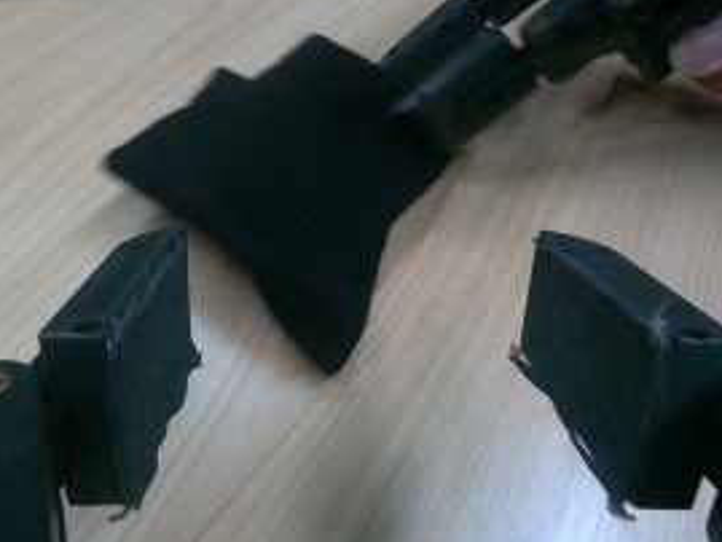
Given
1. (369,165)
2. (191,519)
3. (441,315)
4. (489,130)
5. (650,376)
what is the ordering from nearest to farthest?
(650,376) → (191,519) → (441,315) → (369,165) → (489,130)

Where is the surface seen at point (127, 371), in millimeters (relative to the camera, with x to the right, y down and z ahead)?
(-29, 13, 71)

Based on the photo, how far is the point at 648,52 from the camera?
0.179 meters

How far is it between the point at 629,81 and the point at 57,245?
23.7 cm

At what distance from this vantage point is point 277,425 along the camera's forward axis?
0.140 m

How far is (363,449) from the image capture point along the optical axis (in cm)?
14.0

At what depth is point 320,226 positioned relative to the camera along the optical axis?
0.556ft

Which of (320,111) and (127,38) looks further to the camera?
(127,38)

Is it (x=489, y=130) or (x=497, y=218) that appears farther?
(x=489, y=130)

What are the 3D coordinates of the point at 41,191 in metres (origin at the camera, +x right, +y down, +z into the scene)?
(-0.104, -0.026, 0.179)

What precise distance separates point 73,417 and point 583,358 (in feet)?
0.232

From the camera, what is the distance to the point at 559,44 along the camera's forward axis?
0.173m

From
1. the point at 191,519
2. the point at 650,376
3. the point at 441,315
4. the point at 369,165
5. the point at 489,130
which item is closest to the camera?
the point at 650,376

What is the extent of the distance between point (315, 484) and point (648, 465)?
7.6 cm

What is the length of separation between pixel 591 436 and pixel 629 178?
6.07 inches

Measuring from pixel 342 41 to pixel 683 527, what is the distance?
209mm

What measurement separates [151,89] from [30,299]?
0.330 feet

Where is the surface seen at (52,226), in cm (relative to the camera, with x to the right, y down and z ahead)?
(-9.6, -1.4, 17.1)

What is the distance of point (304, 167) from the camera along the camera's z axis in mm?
180

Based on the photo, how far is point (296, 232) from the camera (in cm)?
16.6

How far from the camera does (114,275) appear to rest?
3.23 inches

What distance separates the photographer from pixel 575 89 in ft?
0.817
